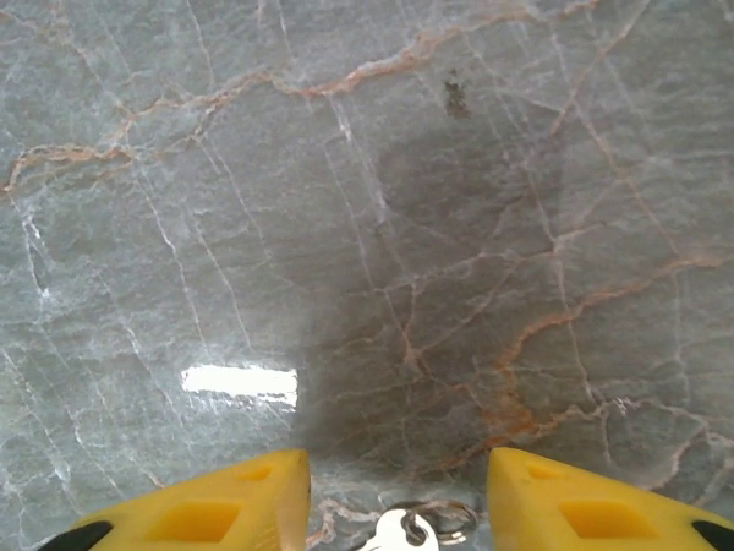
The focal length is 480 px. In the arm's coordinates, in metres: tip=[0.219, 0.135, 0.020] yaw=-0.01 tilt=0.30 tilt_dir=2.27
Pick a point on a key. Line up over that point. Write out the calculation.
Key: pixel (385, 549)
Where the gripper would land: (405, 448)
Error right in the picture ≈ -0.005 m
Error up in the picture ≈ -0.026 m
Picture right, in the arm's axes = (cos(yaw), sin(yaw)) = (cos(-0.01), sin(-0.01)) = (1.000, -0.010)
Picture up, in the arm's axes = (-sin(yaw), cos(yaw)) = (0.010, 1.000)
Move = error right × picture right + error up × picture up = -0.005 × (1.000, -0.010) + (-0.026) × (0.010, 1.000) = (-0.005, -0.026) m
Goal = tip + move = (0.219, 0.135) + (-0.005, -0.026) = (0.214, 0.109) m
Distance to move = √((-0.005)² + (-0.026)²) = 0.026 m
Lined up before the move (within 0.02 m)? 0.026 ≥ 0.02, so no
